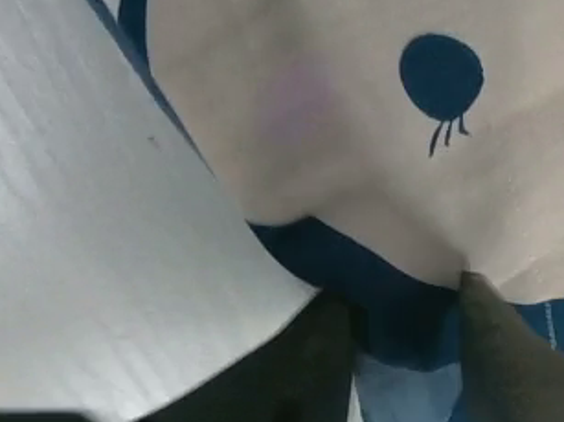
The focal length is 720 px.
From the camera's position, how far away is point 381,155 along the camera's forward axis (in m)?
0.123

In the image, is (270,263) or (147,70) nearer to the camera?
(147,70)

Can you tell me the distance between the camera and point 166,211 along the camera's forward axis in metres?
0.125

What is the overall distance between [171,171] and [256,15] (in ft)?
0.097

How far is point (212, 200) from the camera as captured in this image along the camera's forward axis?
0.125 m

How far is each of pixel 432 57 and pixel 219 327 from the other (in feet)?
0.216

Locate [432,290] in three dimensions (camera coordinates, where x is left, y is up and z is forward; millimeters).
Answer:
(-30, -16, 142)

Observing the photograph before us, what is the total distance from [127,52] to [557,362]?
0.075m

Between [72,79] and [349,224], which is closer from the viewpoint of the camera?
[72,79]

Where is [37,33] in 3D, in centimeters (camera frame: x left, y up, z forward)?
(3.4, 2.5, 10.6)

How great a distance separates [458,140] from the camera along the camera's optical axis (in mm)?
120

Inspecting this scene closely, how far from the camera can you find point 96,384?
5.79 inches

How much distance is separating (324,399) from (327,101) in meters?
0.047

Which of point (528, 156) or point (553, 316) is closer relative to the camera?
point (528, 156)

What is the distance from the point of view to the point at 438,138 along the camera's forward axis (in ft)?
0.395

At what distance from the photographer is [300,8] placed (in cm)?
10.7

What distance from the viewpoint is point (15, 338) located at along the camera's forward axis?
138 millimetres

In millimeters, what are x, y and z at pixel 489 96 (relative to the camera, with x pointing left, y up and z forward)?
(-35, 19, 116)

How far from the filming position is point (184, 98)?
114 mm

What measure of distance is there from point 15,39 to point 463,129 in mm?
69
